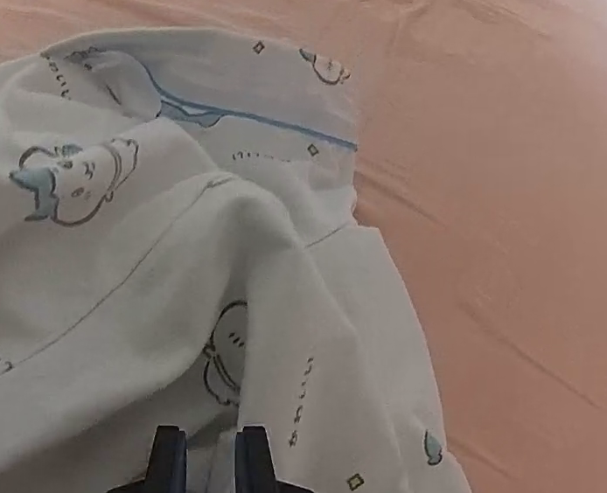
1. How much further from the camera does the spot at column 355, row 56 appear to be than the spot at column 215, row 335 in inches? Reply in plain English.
The range offset of the spot at column 355, row 56 beyond the spot at column 215, row 335 is 9.1 inches.
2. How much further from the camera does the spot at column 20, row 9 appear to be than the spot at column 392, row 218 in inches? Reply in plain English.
The range offset of the spot at column 20, row 9 beyond the spot at column 392, row 218 is 3.1 inches.
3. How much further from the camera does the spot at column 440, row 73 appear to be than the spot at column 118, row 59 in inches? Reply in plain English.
The range offset of the spot at column 440, row 73 beyond the spot at column 118, row 59 is 7.1 inches.
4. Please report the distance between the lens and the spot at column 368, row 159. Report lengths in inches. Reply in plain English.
The spot at column 368, row 159 appears at a camera distance of 11.4 inches.
